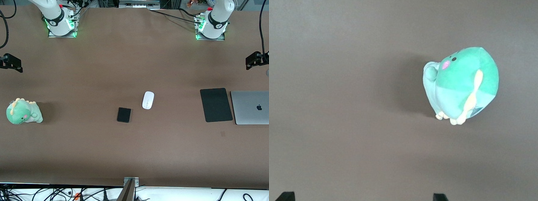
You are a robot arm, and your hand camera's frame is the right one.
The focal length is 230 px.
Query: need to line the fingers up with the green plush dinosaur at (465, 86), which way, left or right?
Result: Pretty sure it's right.
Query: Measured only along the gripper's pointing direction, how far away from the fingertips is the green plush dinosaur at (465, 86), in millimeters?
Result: Roughly 222 mm.
